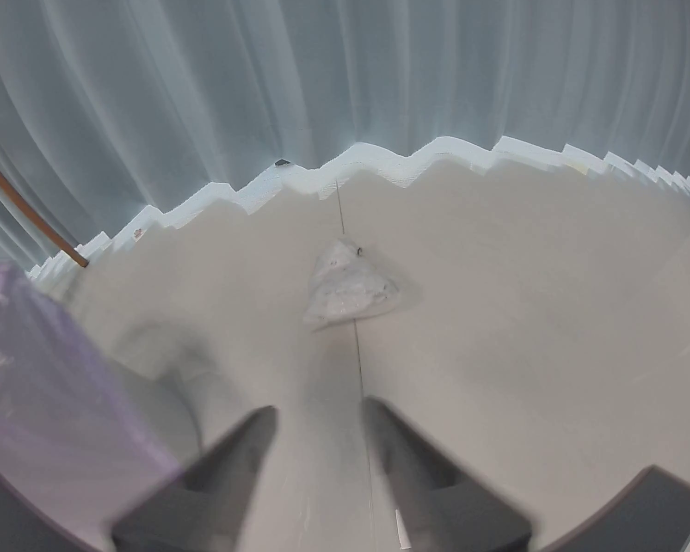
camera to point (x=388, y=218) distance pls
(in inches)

14.8

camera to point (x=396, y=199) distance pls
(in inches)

15.9

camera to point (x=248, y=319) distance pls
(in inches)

11.7

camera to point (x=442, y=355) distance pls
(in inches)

9.4

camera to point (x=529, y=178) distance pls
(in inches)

15.3

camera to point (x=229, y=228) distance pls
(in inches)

16.4

